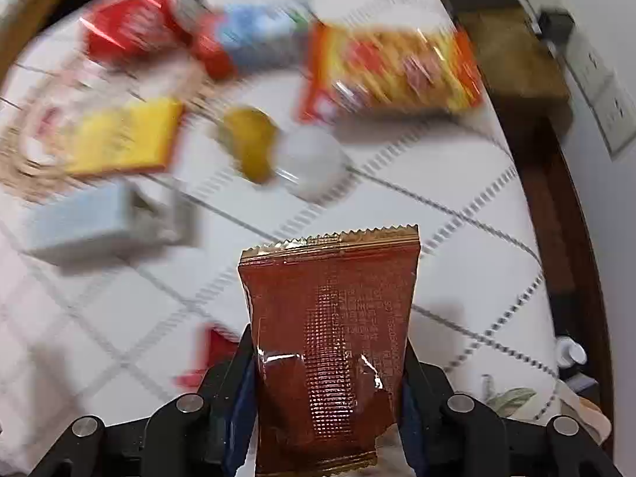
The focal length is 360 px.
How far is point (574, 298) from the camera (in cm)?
54.2
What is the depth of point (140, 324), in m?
0.199
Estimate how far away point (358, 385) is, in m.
0.094
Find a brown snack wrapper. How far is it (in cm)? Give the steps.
Pixel: (330, 354)
Opposite edges: (258, 361), (405, 349)
Size in the image = √((405 - 258)² + (361 - 349)²) = 147 px
Actual size ≈ 4.1 cm
Distance = focal length · actual size / size in the image = 360 · 4.1 / 147 = 10.0 cm
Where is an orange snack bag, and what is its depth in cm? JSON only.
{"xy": [392, 74], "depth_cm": 19.3}
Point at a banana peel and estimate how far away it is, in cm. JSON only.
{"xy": [251, 138], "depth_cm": 20.0}
